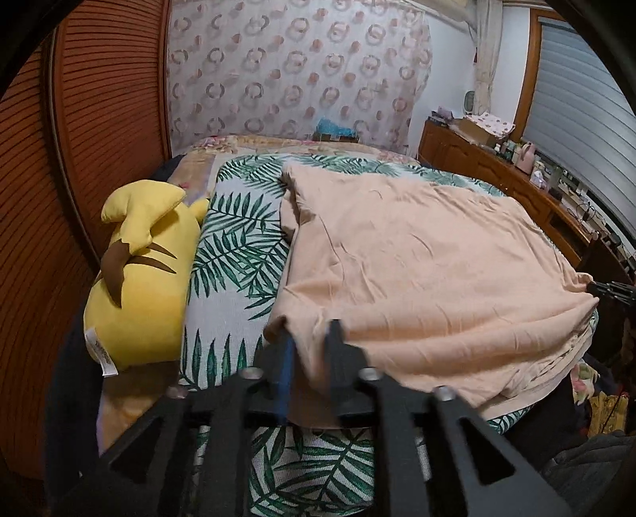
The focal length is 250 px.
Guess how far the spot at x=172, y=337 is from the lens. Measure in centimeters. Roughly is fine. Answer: 27 cm
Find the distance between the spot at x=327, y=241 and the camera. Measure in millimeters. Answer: 194 mm
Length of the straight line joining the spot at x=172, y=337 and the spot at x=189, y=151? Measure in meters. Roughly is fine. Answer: 1.11 m
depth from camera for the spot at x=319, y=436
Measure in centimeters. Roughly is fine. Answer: 11 cm
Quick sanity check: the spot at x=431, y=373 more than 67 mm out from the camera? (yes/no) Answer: Yes
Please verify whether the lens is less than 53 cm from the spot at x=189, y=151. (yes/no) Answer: No
